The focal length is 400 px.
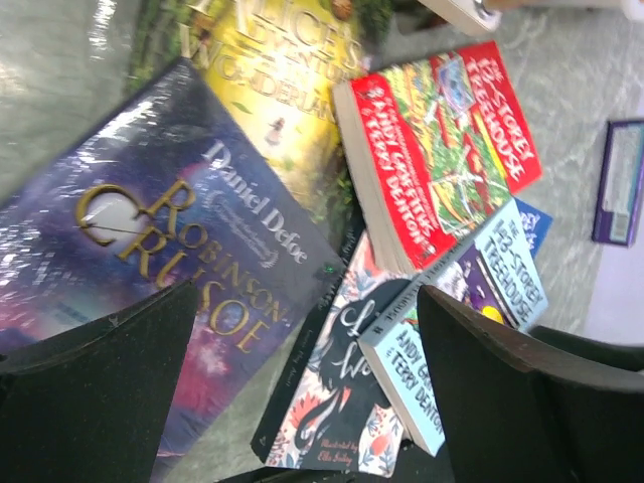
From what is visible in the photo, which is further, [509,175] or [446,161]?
[509,175]

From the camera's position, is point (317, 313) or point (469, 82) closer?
point (317, 313)

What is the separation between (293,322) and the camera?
0.24 metres

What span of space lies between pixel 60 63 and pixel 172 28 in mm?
52

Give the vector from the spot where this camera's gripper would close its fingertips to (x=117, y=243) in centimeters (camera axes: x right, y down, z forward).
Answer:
(-8.1, -1.8, 1.8)

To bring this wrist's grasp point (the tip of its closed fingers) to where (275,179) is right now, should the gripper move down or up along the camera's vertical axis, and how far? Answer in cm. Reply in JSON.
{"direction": "up", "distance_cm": 5.1}

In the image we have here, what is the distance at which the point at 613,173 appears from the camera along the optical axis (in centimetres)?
58.1

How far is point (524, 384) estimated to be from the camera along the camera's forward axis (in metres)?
0.07

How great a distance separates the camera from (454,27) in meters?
0.33

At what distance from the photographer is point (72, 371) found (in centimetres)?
7.7

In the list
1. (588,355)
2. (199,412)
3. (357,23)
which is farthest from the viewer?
(588,355)

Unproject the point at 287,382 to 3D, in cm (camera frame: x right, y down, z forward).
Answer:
(-2.3, 9.7, 27.5)

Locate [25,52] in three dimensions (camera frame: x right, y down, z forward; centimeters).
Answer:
(-12.5, -8.1, 16.6)

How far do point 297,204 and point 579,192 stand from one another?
51.4 cm

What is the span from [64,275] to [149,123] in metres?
0.07

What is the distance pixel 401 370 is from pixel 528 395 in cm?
23.7

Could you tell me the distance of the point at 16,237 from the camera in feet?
0.48

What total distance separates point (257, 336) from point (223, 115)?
12.3 centimetres

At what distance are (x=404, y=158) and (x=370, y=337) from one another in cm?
12.8

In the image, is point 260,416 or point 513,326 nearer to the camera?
point 260,416

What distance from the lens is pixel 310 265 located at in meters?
0.24

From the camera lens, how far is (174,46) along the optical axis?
18.7 centimetres

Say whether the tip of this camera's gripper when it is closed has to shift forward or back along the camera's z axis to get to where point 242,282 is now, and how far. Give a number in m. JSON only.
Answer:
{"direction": "forward", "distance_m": 0.061}

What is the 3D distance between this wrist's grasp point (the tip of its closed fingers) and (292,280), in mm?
83

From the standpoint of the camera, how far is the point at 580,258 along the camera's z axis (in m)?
0.61

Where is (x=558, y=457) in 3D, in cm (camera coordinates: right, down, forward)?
(3.9, 3.5, 6.4)

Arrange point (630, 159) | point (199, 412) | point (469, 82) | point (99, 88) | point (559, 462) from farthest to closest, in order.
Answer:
point (630, 159), point (469, 82), point (199, 412), point (99, 88), point (559, 462)
